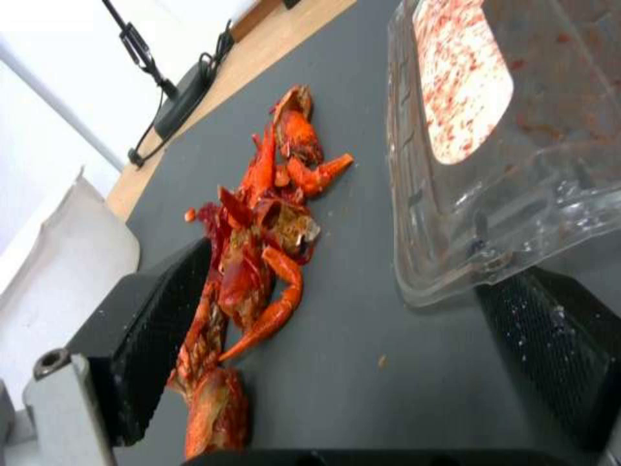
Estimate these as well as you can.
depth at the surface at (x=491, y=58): 13 cm
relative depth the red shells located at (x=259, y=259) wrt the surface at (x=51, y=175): -77 cm
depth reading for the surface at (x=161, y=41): 74 cm
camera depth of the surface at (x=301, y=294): 17 cm
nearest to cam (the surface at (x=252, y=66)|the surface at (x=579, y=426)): The surface at (x=579, y=426)
